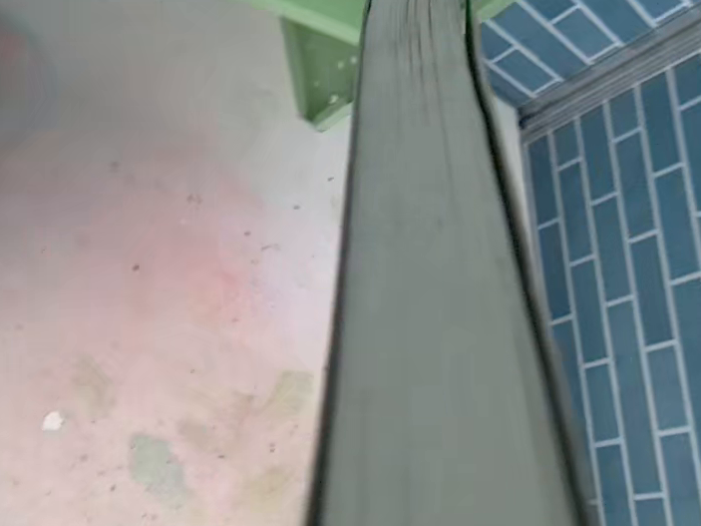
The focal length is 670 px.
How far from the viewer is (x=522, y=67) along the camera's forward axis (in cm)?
84.6

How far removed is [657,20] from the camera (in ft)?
2.548

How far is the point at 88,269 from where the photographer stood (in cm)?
42.6

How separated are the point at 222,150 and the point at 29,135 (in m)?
0.133

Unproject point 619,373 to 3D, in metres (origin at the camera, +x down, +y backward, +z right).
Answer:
(0.127, -0.765, 0.325)

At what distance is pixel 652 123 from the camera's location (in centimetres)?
79.6

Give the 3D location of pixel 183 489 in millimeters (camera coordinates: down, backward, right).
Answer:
(135, -422, -103)

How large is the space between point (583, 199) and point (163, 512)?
0.643 meters

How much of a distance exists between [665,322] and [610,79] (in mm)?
293

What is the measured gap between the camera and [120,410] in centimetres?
41.1

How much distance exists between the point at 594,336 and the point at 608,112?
0.877 feet

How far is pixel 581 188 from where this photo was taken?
854mm

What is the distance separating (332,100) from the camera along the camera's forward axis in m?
0.581

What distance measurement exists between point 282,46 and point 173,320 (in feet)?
0.842

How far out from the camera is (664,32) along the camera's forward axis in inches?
30.89

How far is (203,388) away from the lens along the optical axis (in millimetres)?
453

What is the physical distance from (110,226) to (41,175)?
0.148ft

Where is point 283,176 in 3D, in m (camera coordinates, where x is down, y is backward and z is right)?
(-0.060, -0.555, -0.050)
